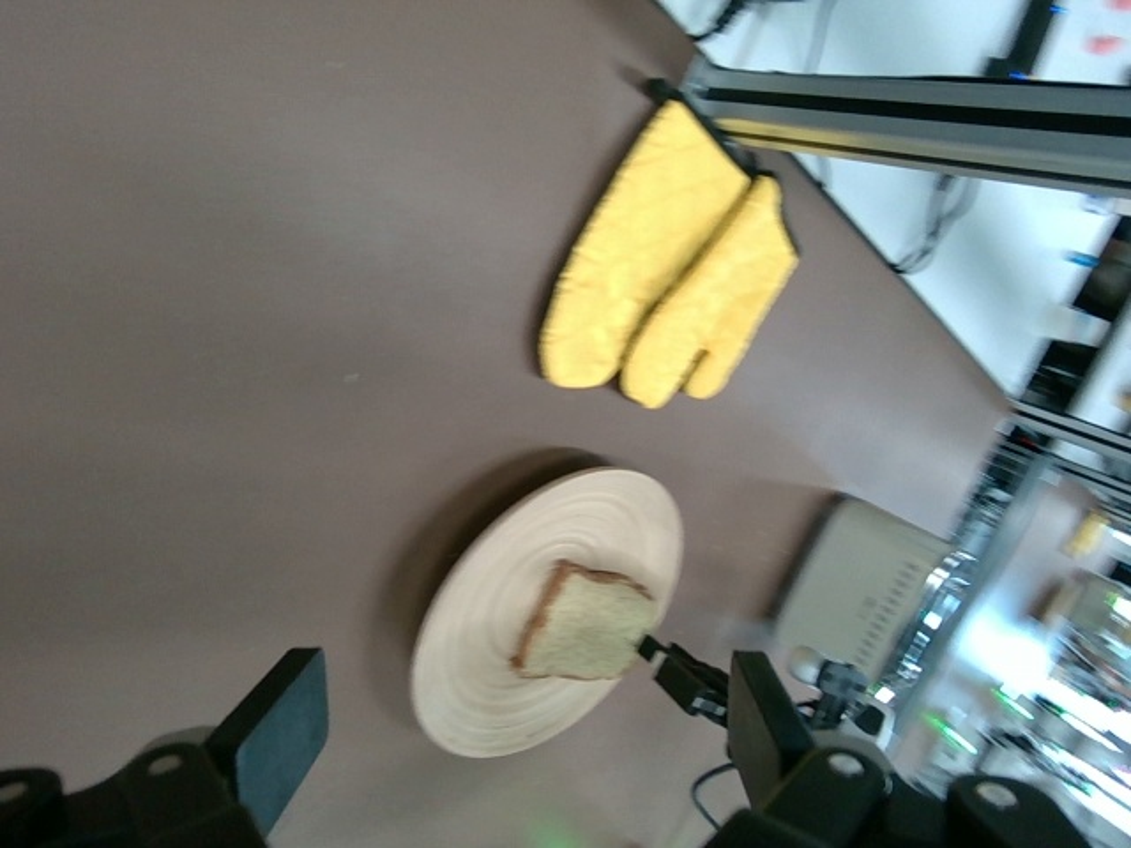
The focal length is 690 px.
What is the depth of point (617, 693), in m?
0.827
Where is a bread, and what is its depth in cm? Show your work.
Location: (591, 619)
Edge pixels: (564, 677), (615, 572)
Apparent size = sqrt((615 - 564)^2 + (677 - 572)^2) = 117 px
Real size: about 11.5 cm
Distance = focal length * real size / apparent size = 690 * 11.5 / 117 = 67.8 cm
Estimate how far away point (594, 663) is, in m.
0.687
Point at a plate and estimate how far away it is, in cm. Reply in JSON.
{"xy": [610, 520], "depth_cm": 64.8}
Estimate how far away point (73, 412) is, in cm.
35.1
